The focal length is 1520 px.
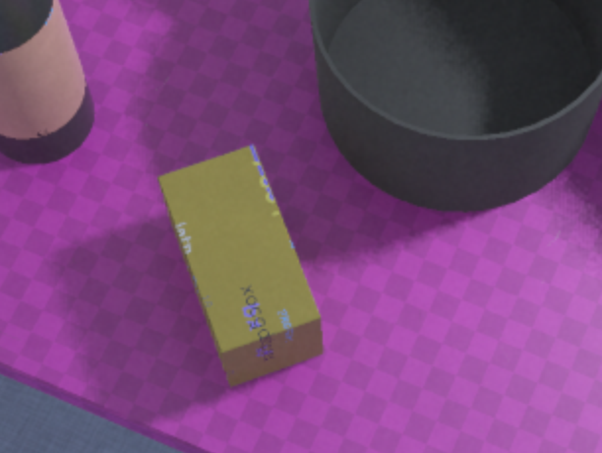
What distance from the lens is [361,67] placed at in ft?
3.497

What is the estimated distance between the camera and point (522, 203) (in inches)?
40.36

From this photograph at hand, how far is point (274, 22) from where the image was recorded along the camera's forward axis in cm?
108.7

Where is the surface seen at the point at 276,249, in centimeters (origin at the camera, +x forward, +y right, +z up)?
(94.2, -1.5, -1.4)

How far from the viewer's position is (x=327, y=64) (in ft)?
3.094

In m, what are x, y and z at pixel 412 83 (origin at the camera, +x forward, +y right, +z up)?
(1.059, 0.077, 0.099)

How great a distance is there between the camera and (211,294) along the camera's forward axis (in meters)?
0.932

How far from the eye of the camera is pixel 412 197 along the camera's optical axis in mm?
1018

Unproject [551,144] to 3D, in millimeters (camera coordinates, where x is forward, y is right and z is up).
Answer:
(959, 158, 52)

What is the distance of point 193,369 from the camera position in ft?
3.242

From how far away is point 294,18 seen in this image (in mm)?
1088

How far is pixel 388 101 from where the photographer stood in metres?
1.055
